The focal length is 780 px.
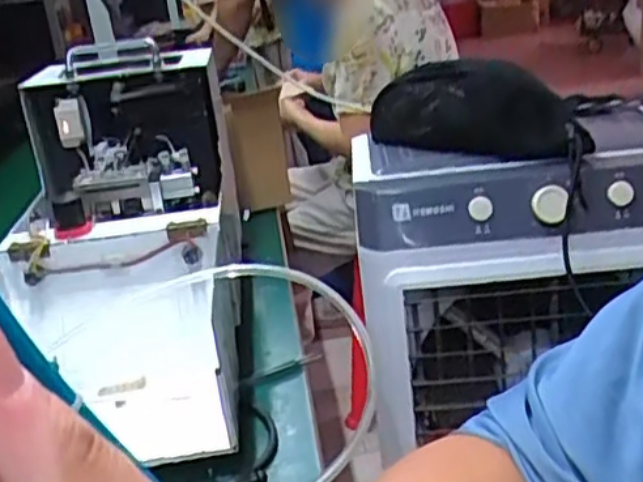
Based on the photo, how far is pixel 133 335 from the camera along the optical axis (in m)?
0.798

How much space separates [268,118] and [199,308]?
0.459 meters

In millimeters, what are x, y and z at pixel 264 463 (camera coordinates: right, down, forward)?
(-46, 180, 634)

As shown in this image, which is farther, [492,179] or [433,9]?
[433,9]

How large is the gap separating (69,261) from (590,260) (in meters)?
0.524

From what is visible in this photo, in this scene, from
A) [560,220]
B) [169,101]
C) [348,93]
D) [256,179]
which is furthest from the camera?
[348,93]

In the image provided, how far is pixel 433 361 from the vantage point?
88.3cm

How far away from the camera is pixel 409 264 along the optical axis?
0.832 meters

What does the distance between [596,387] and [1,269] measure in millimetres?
585

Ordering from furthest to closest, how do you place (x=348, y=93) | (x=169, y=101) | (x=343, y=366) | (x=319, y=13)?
(x=343, y=366) > (x=319, y=13) > (x=348, y=93) > (x=169, y=101)

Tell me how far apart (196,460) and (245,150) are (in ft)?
2.053

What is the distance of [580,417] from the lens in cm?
33.9

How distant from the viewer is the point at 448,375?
2.939 feet

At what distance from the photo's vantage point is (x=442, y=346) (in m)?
0.880

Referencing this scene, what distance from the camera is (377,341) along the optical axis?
88.7 cm

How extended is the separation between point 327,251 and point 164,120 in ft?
2.933

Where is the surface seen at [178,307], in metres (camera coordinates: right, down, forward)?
(-0.145, 0.068, 0.798)

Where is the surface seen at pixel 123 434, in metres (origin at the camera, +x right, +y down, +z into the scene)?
(-0.184, 0.180, 0.731)

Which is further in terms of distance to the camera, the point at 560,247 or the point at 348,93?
the point at 348,93

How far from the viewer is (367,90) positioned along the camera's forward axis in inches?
57.74

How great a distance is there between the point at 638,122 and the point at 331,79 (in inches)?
27.25

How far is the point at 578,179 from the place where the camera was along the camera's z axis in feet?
2.577

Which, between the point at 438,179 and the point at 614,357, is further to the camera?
the point at 438,179
